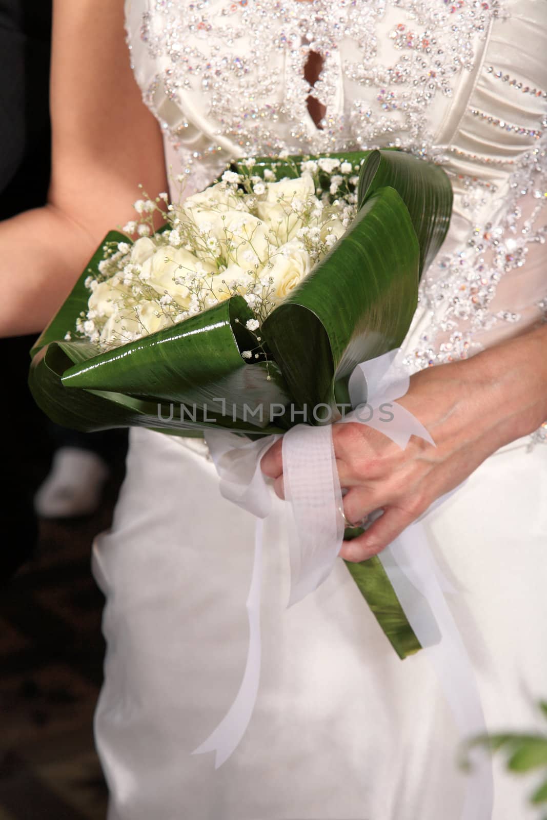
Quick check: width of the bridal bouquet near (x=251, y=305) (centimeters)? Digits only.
32.2

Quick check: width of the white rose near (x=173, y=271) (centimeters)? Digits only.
5.2

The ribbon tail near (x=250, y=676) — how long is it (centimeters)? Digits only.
20.3

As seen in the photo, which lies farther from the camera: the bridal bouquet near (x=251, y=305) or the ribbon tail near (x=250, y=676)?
ribbon tail

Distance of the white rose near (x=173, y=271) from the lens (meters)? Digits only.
0.588

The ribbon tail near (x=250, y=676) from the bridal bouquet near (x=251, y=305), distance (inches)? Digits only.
12.2

